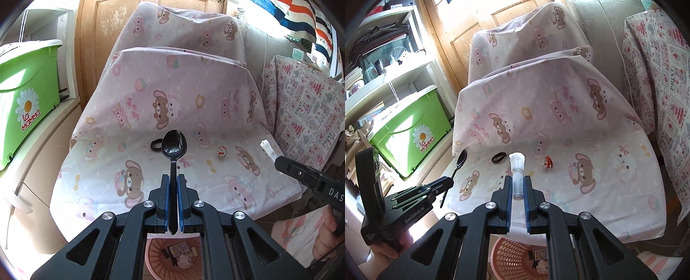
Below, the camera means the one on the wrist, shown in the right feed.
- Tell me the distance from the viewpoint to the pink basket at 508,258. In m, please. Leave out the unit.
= 0.364
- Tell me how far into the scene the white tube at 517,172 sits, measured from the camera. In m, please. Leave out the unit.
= 0.135
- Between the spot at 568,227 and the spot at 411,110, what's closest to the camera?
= spot at 568,227
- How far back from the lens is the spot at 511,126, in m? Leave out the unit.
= 0.352
